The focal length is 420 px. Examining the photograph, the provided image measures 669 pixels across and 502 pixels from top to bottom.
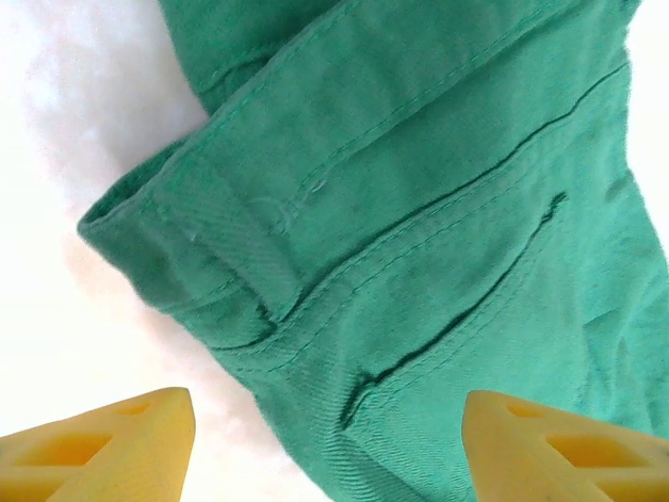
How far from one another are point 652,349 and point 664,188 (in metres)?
0.094

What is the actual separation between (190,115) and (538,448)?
0.405 ft

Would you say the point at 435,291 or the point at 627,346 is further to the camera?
the point at 627,346

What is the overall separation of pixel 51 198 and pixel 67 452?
7.9cm

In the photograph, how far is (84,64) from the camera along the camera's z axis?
11.4 cm

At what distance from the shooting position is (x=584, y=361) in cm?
21.5

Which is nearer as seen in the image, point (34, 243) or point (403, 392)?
point (34, 243)

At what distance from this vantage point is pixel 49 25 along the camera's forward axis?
4.29 inches

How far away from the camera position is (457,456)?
0.167m

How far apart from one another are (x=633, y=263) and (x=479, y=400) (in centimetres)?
19.1

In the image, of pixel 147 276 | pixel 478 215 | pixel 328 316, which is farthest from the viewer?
pixel 478 215

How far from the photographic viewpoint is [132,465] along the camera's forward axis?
0.065m

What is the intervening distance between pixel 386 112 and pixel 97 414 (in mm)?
110

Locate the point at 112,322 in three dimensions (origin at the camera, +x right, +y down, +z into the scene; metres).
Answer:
(-0.073, 0.023, 0.135)

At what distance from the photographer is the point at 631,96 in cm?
21.3

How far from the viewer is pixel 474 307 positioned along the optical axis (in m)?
0.156

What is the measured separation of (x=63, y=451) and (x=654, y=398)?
12.21 inches

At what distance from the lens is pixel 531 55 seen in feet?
0.485

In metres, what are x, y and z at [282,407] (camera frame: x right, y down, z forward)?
(-0.016, 0.050, 0.132)

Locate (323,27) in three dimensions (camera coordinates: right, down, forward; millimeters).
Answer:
(-3, -63, 119)

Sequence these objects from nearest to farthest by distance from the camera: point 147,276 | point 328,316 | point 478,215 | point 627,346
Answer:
point 147,276
point 328,316
point 478,215
point 627,346

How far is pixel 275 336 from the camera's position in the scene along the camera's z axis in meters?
0.122
